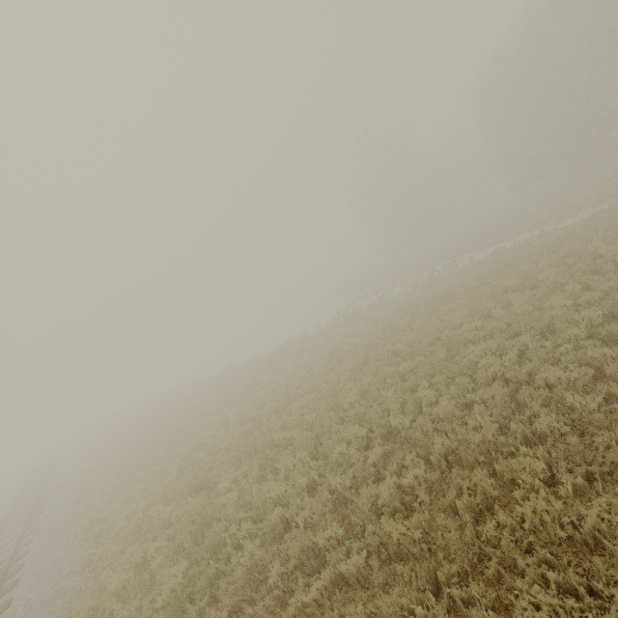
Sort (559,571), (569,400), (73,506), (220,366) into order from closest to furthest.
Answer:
(559,571) < (569,400) < (73,506) < (220,366)

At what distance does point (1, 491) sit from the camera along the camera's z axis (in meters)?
30.3

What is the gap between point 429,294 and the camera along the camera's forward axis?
61.3 feet

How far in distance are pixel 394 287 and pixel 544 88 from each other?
22.8 metres

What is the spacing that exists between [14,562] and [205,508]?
8738mm

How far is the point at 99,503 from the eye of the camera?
13.7m

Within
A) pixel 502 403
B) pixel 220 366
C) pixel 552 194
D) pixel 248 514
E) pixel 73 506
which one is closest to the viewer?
pixel 502 403

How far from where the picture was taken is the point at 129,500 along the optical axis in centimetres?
1196

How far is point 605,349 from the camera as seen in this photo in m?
6.45

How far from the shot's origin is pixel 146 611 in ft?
20.4

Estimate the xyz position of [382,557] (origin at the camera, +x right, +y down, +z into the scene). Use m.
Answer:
(1.19, 4.00, 4.98)

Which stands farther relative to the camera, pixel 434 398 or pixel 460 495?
pixel 434 398

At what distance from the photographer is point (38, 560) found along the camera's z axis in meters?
10.6

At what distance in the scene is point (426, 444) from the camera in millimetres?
6906

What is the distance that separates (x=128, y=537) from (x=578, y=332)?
44.0 feet

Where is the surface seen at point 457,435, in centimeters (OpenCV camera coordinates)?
(336, 286, 700)

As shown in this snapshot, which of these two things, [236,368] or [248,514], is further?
[236,368]

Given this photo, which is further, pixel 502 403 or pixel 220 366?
pixel 220 366
